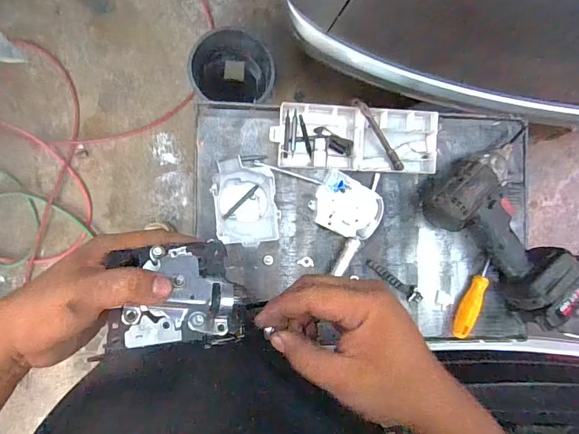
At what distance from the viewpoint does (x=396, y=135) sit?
0.553 metres

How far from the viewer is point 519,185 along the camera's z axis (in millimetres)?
580

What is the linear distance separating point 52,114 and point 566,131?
1.864 meters

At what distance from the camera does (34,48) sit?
1266mm

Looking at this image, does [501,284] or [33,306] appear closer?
[33,306]

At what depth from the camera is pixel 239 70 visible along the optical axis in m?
1.287

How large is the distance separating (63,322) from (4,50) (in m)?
1.072

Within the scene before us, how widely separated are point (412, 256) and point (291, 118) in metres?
0.256

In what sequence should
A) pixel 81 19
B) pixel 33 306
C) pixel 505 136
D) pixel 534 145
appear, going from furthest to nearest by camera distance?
pixel 534 145, pixel 81 19, pixel 505 136, pixel 33 306

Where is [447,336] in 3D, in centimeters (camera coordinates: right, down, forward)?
(21.8, 16.6, 56.3)

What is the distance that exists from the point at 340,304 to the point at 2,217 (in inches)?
53.31

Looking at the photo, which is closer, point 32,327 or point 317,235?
point 32,327

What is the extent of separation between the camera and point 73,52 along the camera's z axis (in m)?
1.284

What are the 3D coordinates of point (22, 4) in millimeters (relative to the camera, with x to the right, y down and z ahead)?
(-938, -746, 1294)

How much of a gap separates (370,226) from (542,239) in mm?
1361

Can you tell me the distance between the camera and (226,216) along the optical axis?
510 mm

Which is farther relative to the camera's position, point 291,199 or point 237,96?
point 237,96

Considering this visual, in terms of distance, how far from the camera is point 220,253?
33.9 cm

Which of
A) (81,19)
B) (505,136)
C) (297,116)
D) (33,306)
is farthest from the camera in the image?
(81,19)

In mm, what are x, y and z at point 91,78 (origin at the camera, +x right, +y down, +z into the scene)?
(-679, -475, 1283)

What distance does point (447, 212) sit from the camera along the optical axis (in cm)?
51.5

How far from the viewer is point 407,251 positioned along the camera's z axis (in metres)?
0.563

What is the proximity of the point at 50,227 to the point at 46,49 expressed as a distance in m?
0.614
